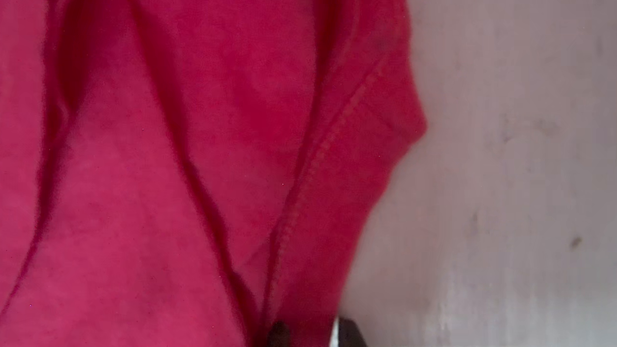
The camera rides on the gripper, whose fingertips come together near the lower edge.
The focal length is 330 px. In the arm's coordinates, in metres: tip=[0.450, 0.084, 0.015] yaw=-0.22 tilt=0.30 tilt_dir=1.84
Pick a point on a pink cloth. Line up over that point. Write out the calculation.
Pink cloth: at (142, 111)
Going straight down, the gripper lands at: (312, 337)
Offset right in the image ~ -0.039 m
Offset up in the image ~ 0.062 m
Image right, in the arm's axes = (cos(yaw), sin(yaw)) = (cos(-0.22), sin(-0.22)) = (0.976, -0.218)
Image up, in the arm's axes = (-sin(yaw), cos(yaw)) = (0.218, 0.976)
Move = offset right * image right + offset up * image up = -0.039 * (0.976, -0.218) + 0.062 * (0.218, 0.976) = (-0.025, 0.069) m
Goal = tip + move = (0.450, 0.084) + (-0.025, 0.069) = (0.425, 0.153) m
Length of the move = sqrt((-0.025)**2 + 0.069**2) = 0.073 m
Lined up to begin with (within 0.02 m)? 0.073 >= 0.02, so no
